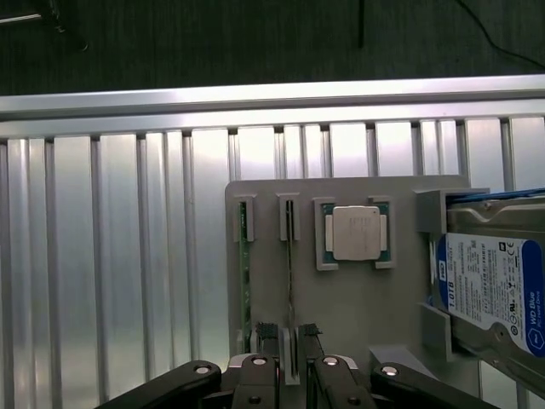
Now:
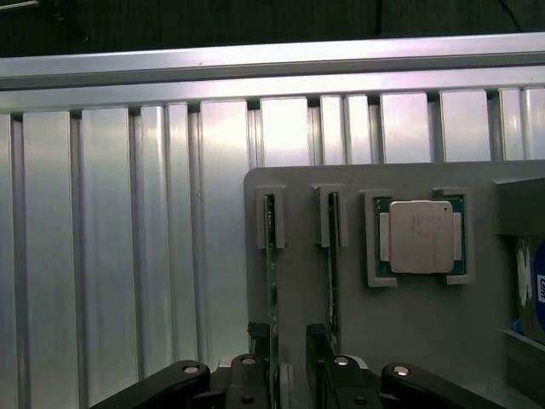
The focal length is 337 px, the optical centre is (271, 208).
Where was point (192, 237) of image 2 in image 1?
[185, 233]
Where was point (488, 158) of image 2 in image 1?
[410, 173]
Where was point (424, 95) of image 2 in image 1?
[363, 124]
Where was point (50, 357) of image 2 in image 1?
[76, 325]
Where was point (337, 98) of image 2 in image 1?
[297, 127]
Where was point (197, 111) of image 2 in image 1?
[190, 136]
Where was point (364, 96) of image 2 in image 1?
[318, 125]
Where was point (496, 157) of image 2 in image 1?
[418, 172]
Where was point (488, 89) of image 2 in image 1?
[412, 121]
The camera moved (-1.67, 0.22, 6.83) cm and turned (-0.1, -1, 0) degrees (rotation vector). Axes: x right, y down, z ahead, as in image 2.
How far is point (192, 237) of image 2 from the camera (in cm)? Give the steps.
In image 1: (185, 233)
Lens distortion: small
Corrected for the turn = (185, 233) rotated by (0.1, 1, 0) degrees = (191, 232)
Disparity in y = 232 − 237 = -5 px, too small to triangulate
Depth ≈ 21.7 cm
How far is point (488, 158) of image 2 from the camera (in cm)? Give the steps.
In image 1: (410, 173)
Lens distortion: small
Corrected for the turn = (410, 173) rotated by (0.1, 1, 0) degrees = (417, 172)
Disparity in x = 417 − 488 = -71 px
Pixels from centre = 417 − 271 = 146 px
Depth = (focal length × move right − pixels from centre × move ahead) / disparity = (337 × (-1.67) − 146 × 6.83) / (-71) = (-562.79 − 997.18) / (-71) = -1559.97 / (-71) = 22.0 cm
